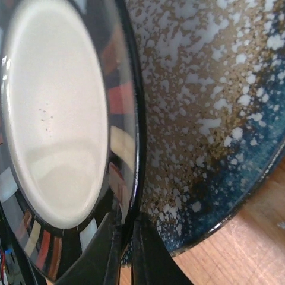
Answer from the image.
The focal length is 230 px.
**Of the two, the speckled plate seen at (213, 107) and the surface at (91, 92), which is closest to the camera?
(a) the speckled plate seen at (213, 107) (b) the surface at (91, 92)**
(a) the speckled plate seen at (213, 107)

**Of the two, the surface at (183, 100) and the surface at (239, 178), which is closest to the camera?
(a) the surface at (183, 100) (b) the surface at (239, 178)**
(b) the surface at (239, 178)

**Of the two, the surface at (77, 79) and the surface at (152, 121), which is closest to the camera?
(a) the surface at (152, 121) (b) the surface at (77, 79)**
(a) the surface at (152, 121)

**How far from the camera would you say the surface at (253, 32) is?
(a) 15.5 cm (b) 8.1 cm**
(b) 8.1 cm

**Checking: how far is the surface at (256, 66) from my camera right now?
(a) 3.9 cm (b) 17.0 cm (c) 8.1 cm**
(c) 8.1 cm

**Roughly how far is the speckled plate seen at (213, 107) from the surface at (77, 79) in the actual scene?
(a) 33.2 cm (b) 8.4 cm (c) 21.0 cm (d) 13.3 cm**
(b) 8.4 cm

**Length of the straight line joining the surface at (256, 66) and the surface at (253, 32)?**
1.1 cm

